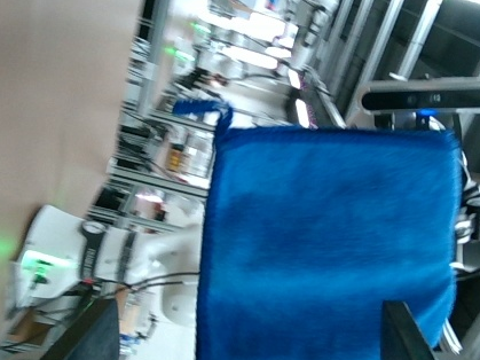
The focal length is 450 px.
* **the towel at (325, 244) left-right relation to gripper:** right
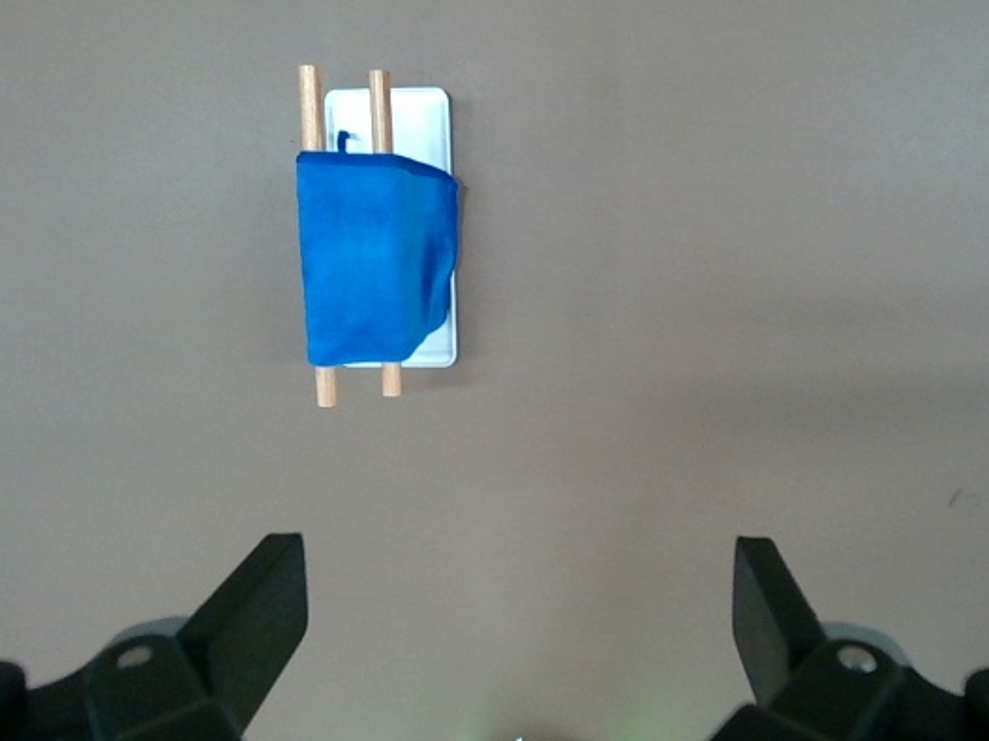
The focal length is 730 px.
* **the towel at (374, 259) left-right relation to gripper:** left
